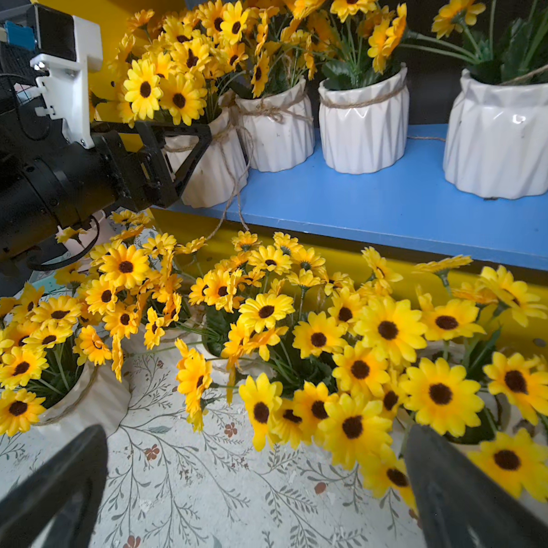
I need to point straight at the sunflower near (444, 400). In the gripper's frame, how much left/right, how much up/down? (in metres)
Right by 0.105 metres, down by 0.055 metres

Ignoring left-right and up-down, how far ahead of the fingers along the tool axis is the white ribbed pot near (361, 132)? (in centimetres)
27.1 centimetres

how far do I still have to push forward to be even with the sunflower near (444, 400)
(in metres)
0.066 metres

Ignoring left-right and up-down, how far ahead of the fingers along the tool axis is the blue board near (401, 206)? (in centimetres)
21.7 centimetres

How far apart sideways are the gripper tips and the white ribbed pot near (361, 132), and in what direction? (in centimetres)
Right by 9.8 centimetres

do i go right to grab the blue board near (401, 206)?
Yes

